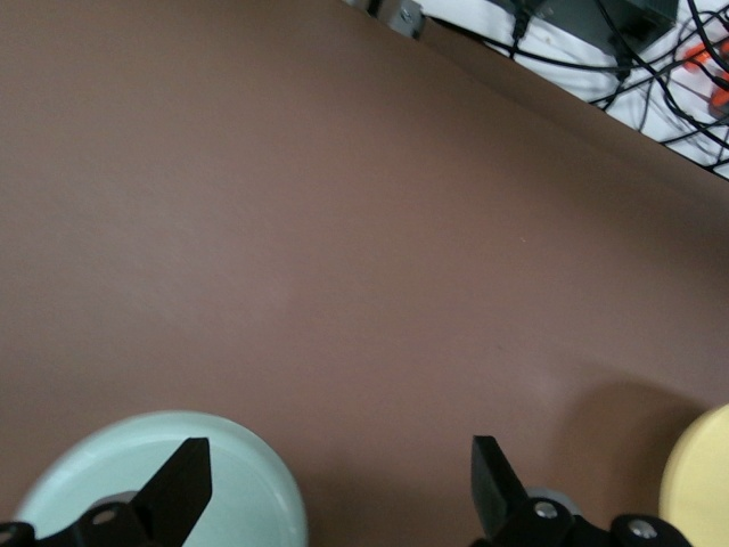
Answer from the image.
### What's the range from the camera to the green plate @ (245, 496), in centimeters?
About 28.7 cm

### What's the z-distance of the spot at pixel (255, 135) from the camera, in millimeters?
About 350 mm

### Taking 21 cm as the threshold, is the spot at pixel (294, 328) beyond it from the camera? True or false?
True

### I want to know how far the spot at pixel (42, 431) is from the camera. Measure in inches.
About 11.1 in

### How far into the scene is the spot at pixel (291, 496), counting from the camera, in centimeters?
About 30.5 cm

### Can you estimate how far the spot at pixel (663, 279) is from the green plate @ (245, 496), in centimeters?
About 42.5 cm

